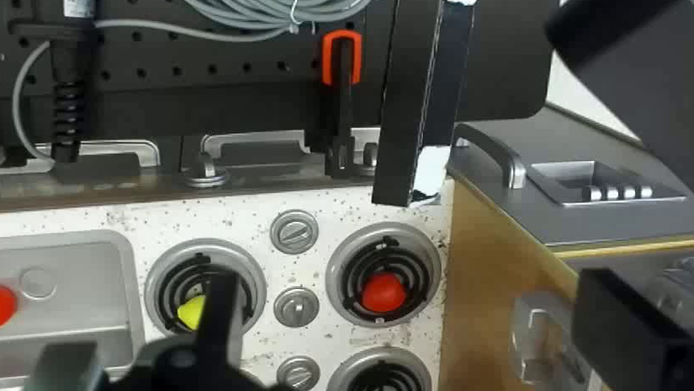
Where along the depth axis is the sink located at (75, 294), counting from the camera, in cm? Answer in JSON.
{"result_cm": 71.7}
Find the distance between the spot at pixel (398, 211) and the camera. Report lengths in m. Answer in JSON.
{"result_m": 0.683}
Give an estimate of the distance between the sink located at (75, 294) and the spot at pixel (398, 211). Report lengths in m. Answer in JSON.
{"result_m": 0.397}
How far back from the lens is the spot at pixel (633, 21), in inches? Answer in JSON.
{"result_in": 7.0}
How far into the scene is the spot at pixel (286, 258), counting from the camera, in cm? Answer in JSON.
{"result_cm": 67.6}
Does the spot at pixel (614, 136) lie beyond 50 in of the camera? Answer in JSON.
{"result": false}
